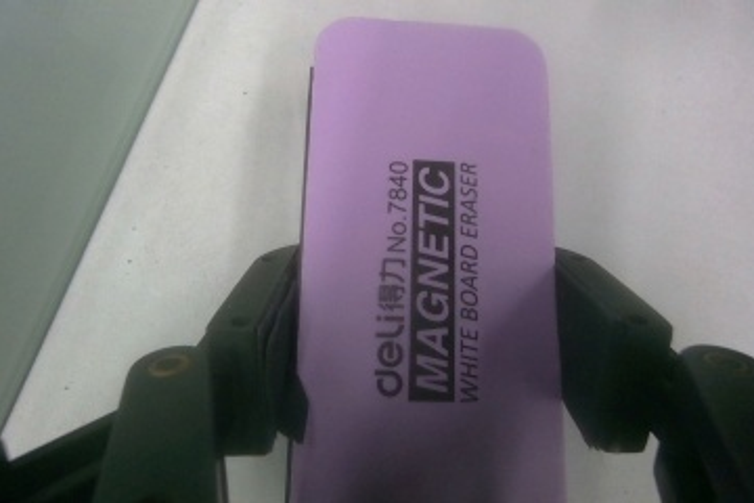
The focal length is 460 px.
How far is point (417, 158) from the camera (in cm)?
7.9
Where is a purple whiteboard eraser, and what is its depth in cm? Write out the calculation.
Location: (428, 359)
Opposite edges: (302, 260), (551, 260)
Span in pixels = 551 - 302 = 249 px
Physical span ≈ 4.3 cm
Depth = focal length × physical span / span in pixels = 460 × 4.3 / 249 = 7.9 cm
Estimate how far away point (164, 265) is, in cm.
11.1
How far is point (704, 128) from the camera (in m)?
0.133
